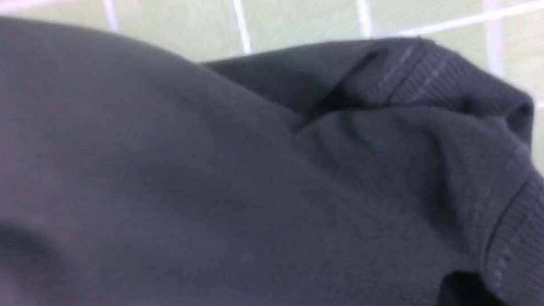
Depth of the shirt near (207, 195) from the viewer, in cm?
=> Its depth is about 17.6cm.
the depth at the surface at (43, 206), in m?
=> Somewhere near 0.177m.
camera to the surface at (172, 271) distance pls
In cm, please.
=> The camera is 17.5cm from the surface at (172, 271).
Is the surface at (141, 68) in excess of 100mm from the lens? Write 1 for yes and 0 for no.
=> 1
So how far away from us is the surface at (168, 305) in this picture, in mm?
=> I'd say 176mm.
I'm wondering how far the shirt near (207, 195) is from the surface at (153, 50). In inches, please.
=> Looks like 2.1in.
